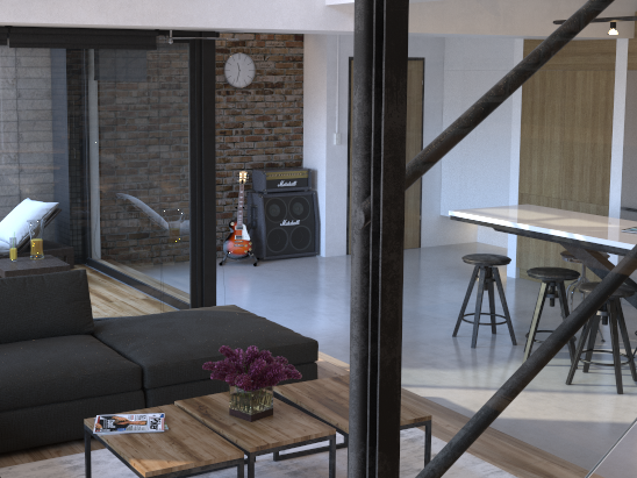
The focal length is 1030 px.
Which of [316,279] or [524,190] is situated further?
[316,279]

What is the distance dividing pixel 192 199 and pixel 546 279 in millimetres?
6234

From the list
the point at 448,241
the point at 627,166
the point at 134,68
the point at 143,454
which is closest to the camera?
the point at 448,241

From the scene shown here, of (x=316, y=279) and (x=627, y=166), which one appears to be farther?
(x=316, y=279)

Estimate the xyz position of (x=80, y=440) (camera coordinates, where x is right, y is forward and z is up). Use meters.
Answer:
(-1.15, 4.98, -0.97)

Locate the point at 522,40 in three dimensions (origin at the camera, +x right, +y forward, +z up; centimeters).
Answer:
(22, 109, 21)

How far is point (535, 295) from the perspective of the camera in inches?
45.5

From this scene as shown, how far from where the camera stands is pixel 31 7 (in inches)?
234

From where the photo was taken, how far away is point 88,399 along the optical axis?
4.91 meters

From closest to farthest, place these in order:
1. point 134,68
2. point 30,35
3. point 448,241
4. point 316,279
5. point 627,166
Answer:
point 448,241 < point 627,166 < point 30,35 < point 134,68 < point 316,279

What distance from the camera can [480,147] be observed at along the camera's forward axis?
108 cm

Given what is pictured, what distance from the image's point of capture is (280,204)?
35.6 feet

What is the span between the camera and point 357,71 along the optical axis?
3.41ft

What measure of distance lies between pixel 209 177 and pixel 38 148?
120 centimetres

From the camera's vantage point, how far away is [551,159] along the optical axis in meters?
1.14

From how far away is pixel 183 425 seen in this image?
4175 millimetres

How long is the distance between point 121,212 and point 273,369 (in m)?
3.31

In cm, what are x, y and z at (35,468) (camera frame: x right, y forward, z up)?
(-127, 461, -103)

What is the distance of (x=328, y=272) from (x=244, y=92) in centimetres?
214

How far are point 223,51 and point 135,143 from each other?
12.1ft

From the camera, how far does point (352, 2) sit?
6.75m

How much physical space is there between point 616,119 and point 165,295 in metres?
6.36

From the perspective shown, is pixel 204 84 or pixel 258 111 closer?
pixel 204 84
